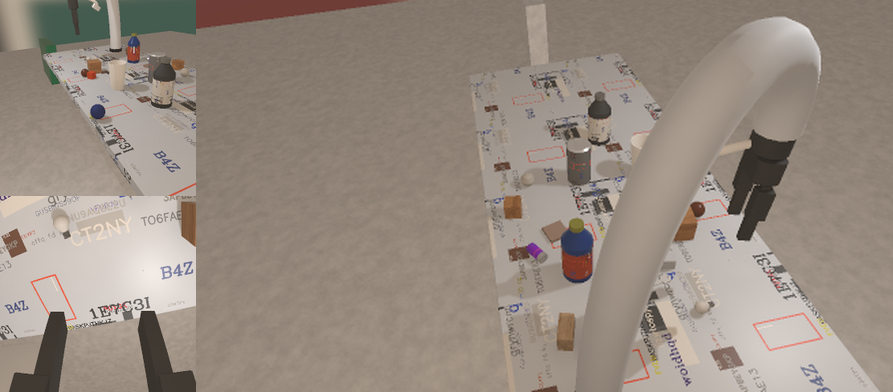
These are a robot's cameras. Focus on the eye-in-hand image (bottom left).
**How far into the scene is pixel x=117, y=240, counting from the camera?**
About 28.2 cm from the camera.

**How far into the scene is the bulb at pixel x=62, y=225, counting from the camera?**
About 25.2 cm from the camera.

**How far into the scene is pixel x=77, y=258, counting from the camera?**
About 30.5 cm from the camera.

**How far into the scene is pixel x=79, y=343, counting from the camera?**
About 143.6 cm from the camera.

